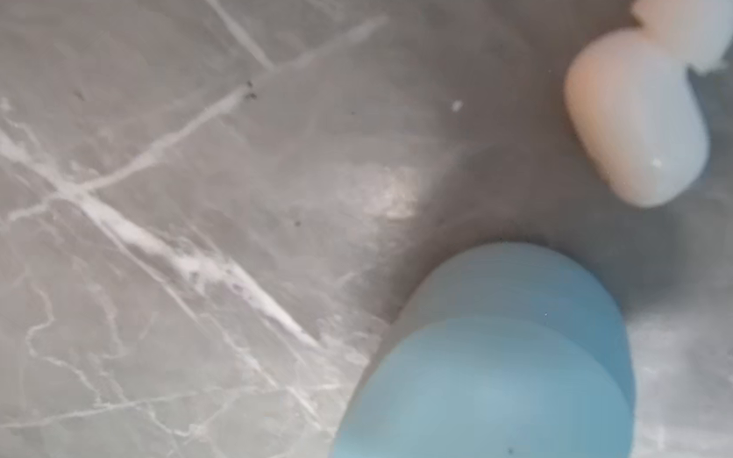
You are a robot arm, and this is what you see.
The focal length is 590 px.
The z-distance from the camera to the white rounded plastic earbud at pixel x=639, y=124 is 6.7cm.
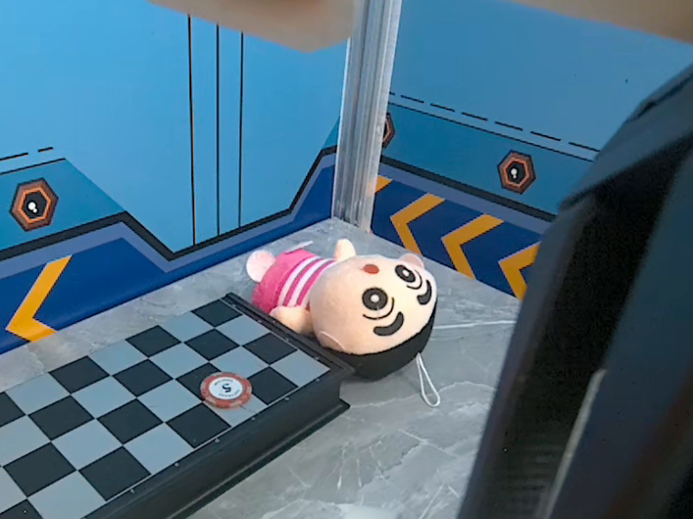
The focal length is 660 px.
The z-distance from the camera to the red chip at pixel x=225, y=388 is 50.4cm.
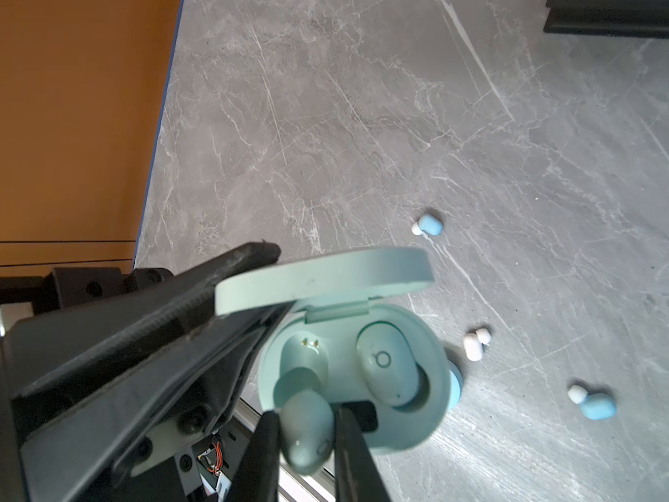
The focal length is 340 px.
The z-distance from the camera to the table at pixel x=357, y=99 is 36.1cm.
